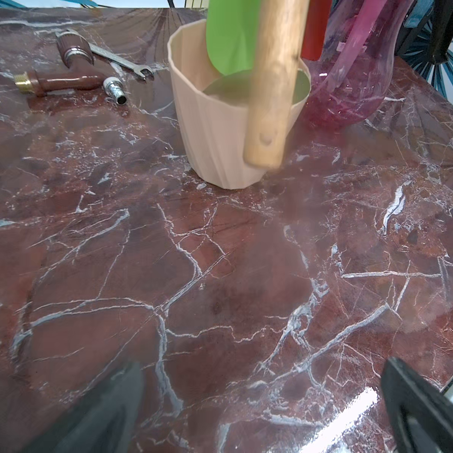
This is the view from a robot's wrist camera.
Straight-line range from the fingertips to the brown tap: 39.8 cm.
